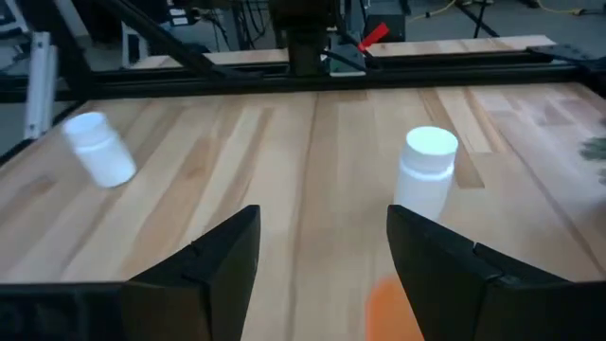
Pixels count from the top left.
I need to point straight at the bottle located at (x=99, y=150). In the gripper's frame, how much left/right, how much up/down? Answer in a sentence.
Go 8.2 in left and 1.2 in down.
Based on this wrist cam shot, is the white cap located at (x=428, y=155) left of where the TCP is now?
No
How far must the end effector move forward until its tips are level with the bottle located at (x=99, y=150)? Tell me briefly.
7.5 in along the approach axis.
